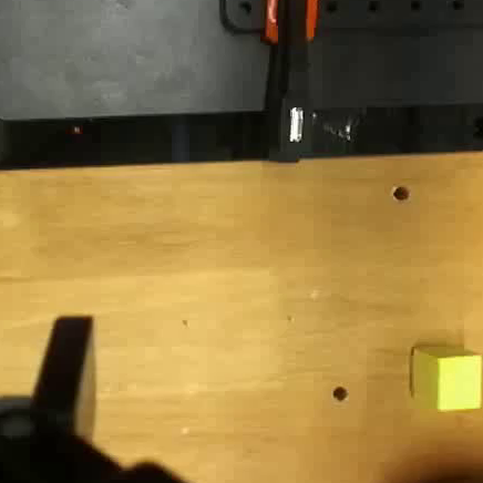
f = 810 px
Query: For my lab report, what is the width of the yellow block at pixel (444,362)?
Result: 0.04m
